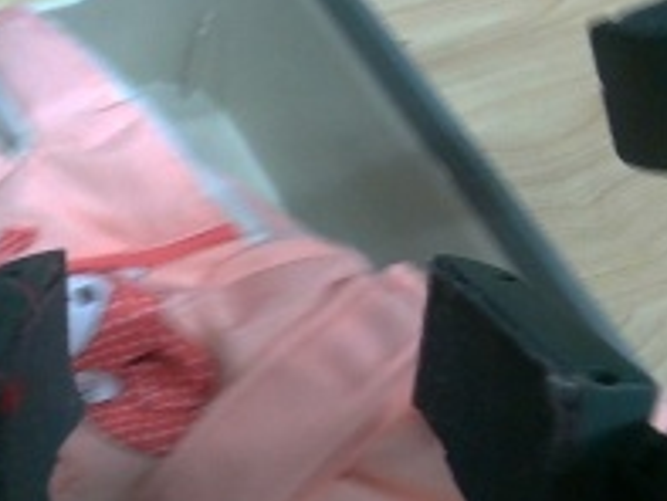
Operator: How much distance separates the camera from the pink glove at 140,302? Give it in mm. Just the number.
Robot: 122
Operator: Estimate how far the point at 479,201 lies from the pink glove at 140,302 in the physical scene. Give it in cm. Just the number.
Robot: 11.3
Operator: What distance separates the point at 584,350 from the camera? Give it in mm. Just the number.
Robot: 83
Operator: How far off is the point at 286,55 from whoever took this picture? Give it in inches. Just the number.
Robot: 10.2
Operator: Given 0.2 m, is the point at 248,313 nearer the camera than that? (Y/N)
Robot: Y
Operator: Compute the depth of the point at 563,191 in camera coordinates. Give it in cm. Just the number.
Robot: 33.8
